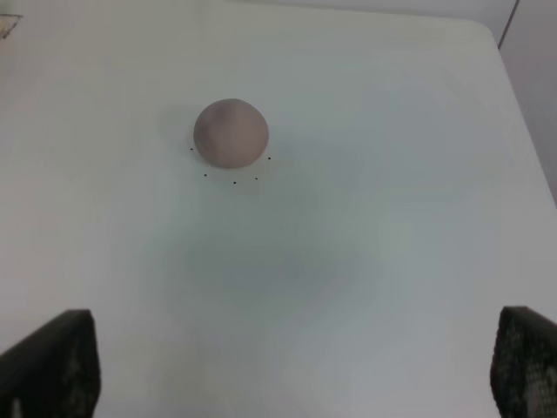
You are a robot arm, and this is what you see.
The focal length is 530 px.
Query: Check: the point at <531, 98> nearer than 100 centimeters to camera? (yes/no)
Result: yes
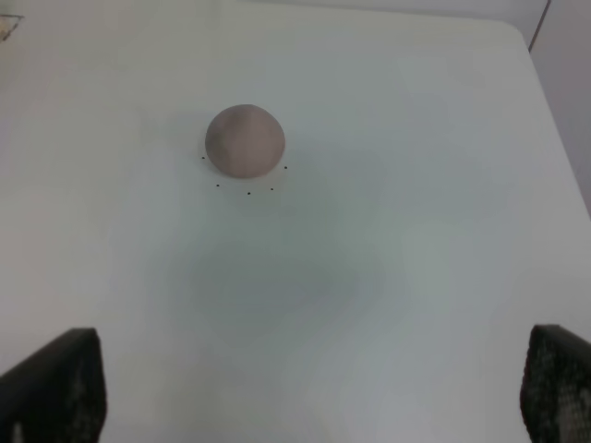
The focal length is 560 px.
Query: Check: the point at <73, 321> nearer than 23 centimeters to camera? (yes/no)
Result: no
